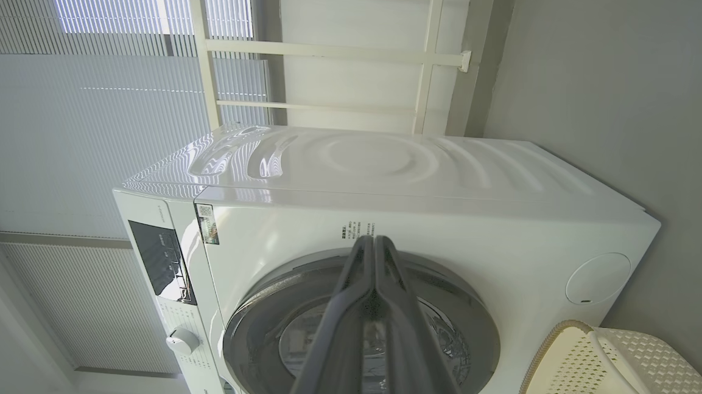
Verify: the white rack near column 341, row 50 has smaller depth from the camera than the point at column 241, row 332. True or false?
False
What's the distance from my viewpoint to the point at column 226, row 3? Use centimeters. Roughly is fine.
100 centimeters or so.
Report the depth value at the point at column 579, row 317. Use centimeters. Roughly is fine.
Its depth is about 45 centimeters.
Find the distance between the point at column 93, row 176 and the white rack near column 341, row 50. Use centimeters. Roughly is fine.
The distance is about 125 centimeters.
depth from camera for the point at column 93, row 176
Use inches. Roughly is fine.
54 inches or so.
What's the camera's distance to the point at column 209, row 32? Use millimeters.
1040 millimeters from the camera.
